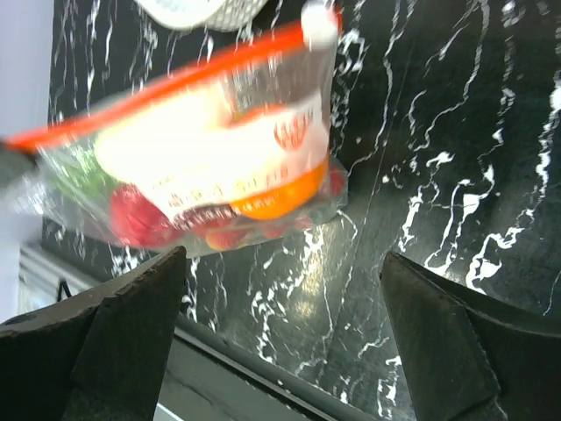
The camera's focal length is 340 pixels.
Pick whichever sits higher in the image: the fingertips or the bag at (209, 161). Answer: The bag at (209, 161)
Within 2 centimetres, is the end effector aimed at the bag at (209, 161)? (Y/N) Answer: N
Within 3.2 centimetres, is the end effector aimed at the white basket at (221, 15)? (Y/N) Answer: N
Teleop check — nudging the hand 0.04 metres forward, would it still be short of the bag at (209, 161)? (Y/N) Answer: Y
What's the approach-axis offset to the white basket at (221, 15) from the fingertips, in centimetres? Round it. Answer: About 30 centimetres
